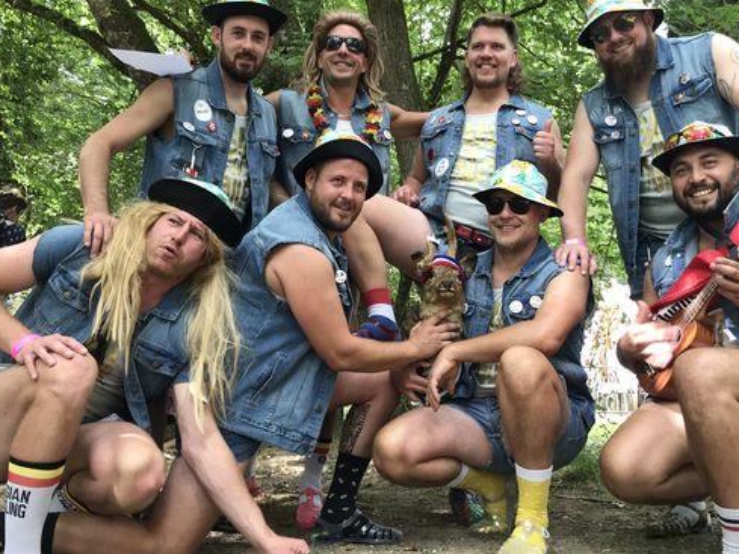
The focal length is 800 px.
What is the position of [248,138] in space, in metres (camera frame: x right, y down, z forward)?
(-0.70, -0.81, 4.70)

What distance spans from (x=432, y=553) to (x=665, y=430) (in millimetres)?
1214

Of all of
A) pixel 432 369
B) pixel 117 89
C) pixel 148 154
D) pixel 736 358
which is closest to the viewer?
pixel 736 358

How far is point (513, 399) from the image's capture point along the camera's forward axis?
3594mm

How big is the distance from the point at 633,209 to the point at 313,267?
199cm

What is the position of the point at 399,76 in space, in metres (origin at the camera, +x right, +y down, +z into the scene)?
(0.27, -1.78, 7.09)

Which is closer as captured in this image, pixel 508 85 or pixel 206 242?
pixel 206 242

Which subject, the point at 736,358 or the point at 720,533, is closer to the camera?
the point at 736,358

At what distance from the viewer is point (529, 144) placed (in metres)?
4.60

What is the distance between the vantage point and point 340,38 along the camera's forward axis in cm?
474

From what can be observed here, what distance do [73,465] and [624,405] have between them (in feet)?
74.0

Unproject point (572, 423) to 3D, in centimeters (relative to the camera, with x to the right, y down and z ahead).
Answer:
(100, 72, 394)

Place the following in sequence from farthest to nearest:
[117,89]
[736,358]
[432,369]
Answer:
[117,89] > [432,369] > [736,358]

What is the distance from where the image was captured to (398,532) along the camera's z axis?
3959 millimetres

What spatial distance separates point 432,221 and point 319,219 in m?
1.08

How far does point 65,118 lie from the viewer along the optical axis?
1527 cm

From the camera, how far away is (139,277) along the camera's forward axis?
11.3 ft

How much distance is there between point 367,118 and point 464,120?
0.59 meters

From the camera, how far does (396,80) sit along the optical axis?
23.2 ft

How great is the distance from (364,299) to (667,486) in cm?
171

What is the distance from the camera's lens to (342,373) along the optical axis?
161 inches

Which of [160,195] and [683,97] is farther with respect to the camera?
[683,97]

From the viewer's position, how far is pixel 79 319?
3476 millimetres
